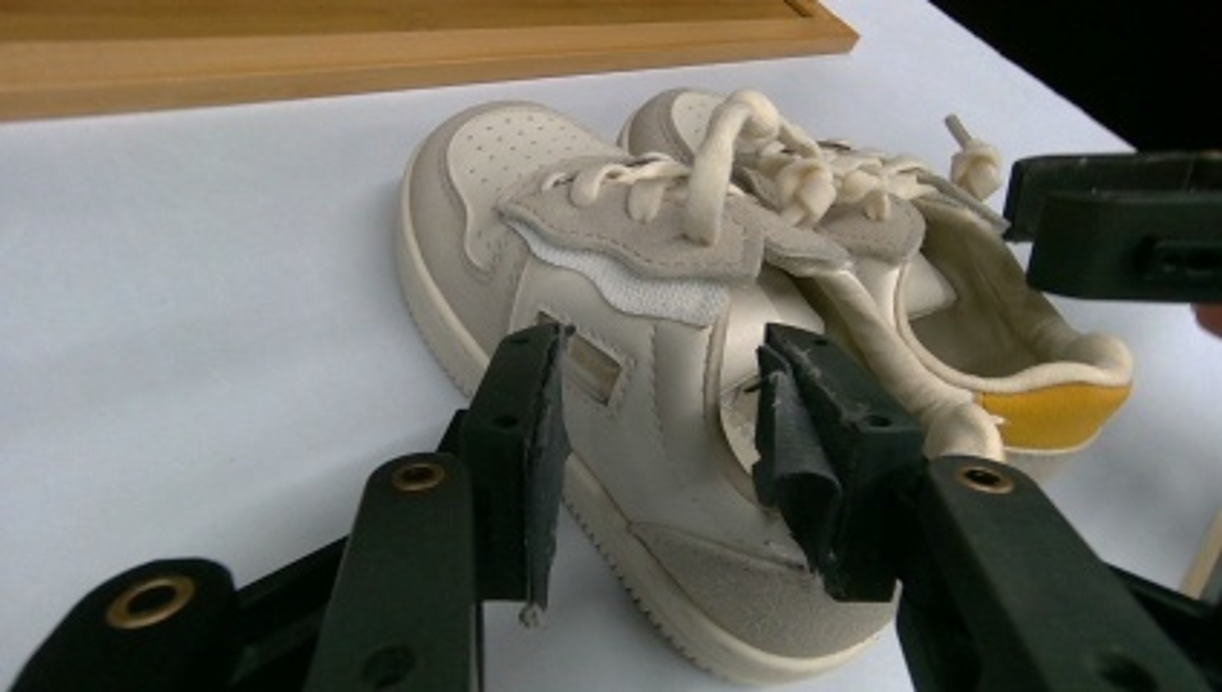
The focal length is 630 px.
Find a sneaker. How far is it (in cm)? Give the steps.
Pixel: (566, 232)
Edges: (575, 450), (828, 241)
Span in pixels = sqrt((828 - 575)^2 + (450 - 241)^2) = 328 px
Real span: about 5.9 cm
Distance from the camera = focal length * real span / span in pixels = 630 * 5.9 / 328 = 11.3 cm
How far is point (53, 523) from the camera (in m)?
0.116
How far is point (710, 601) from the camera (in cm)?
10.9
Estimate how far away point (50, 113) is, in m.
0.166
